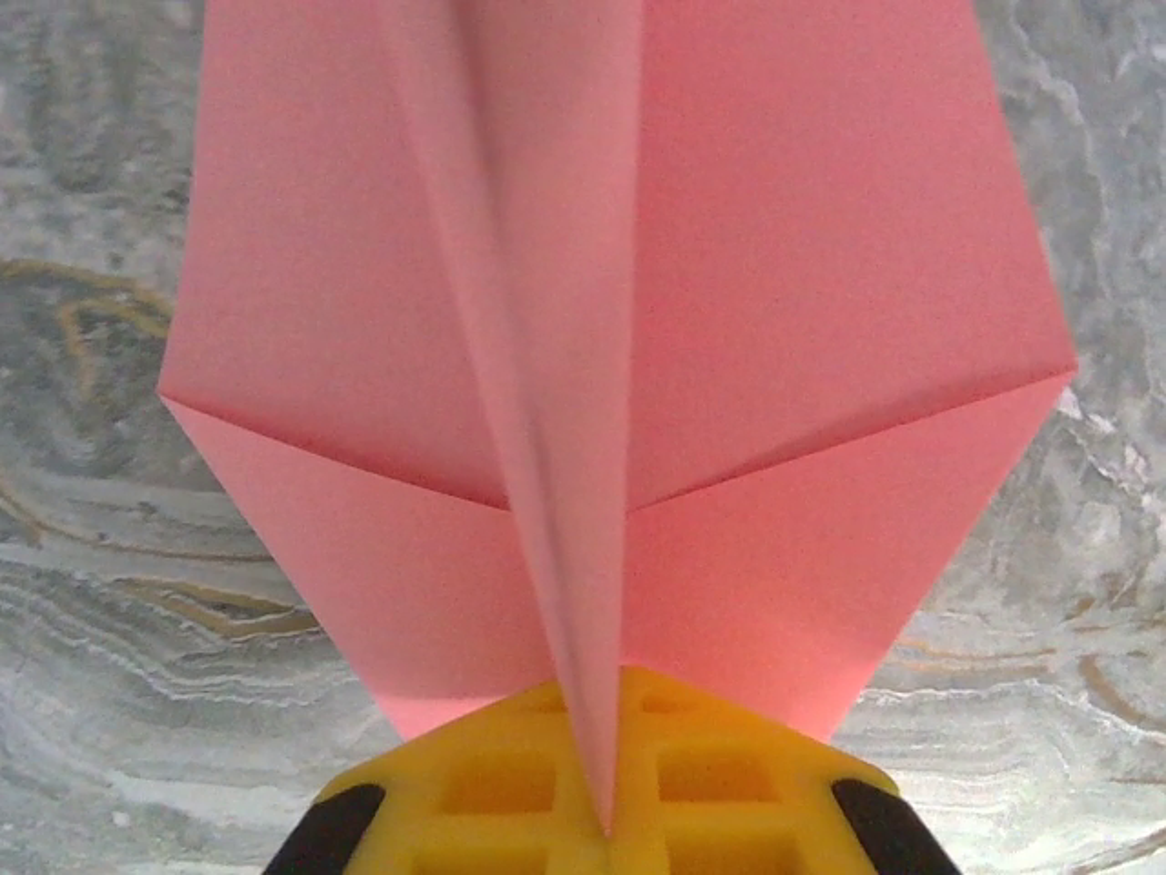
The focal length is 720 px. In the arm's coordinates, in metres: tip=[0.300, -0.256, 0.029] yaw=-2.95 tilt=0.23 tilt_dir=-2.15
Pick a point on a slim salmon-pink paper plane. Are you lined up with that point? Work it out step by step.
Slim salmon-pink paper plane: at (616, 332)
Going straight down, the gripper lands at: (587, 650)
Error right in the picture ≈ 0.003 m
Error up in the picture ≈ 0.048 m
Picture right, in the arm's axes = (cos(yaw), sin(yaw)) = (cos(-2.95), sin(-2.95)) = (-0.982, -0.190)
Picture up, in the arm's axes = (-sin(yaw), cos(yaw)) = (0.190, -0.982)
Move = error right × picture right + error up × picture up = 0.003 × (-0.982, -0.190) + 0.048 × (0.190, -0.982) = (0.006, -0.048) m
New position = tip + move = (0.300, -0.256) + (0.006, -0.048) = (0.306, -0.304) m
Distance to move = √(0.006² + (-0.048)²) = 0.048 m
Lined up (within 0.02 m)? 0.048 ≥ 0.02, so no
